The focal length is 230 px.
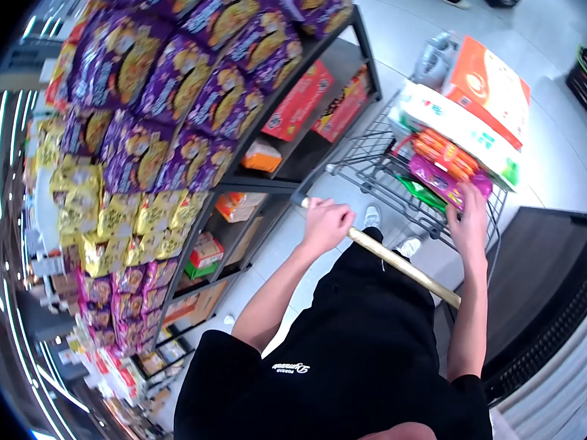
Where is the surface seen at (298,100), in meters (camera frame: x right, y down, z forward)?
(0.012, -0.472, 0.819)

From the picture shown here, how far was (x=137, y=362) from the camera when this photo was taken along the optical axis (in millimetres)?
1946

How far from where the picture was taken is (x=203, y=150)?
593 millimetres

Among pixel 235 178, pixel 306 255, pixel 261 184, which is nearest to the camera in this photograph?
pixel 306 255

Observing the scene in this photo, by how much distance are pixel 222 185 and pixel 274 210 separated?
2.419 feet

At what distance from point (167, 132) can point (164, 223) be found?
34.3 cm

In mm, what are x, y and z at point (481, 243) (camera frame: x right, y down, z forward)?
(341, 44, 314)

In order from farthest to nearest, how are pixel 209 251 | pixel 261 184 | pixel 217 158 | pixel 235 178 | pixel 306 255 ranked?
1. pixel 209 251
2. pixel 261 184
3. pixel 235 178
4. pixel 217 158
5. pixel 306 255

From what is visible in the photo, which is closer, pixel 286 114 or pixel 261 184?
pixel 286 114

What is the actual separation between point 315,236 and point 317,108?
2.312ft

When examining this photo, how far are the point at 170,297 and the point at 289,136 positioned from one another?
1.02m

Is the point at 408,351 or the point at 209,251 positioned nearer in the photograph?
the point at 408,351

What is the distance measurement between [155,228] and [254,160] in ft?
1.52

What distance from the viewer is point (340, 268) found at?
2.119ft

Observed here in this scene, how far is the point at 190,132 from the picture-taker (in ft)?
1.67

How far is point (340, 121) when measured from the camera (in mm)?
1150

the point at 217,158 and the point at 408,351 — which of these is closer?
the point at 408,351

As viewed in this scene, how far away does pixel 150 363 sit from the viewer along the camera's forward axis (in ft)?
6.61

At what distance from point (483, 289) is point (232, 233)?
3.879 ft

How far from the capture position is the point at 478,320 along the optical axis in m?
0.29

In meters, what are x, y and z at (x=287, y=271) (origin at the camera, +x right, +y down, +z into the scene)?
(-0.012, 0.098, 0.430)

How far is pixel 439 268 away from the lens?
111.4 centimetres

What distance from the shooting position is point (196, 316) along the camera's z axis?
6.190 ft
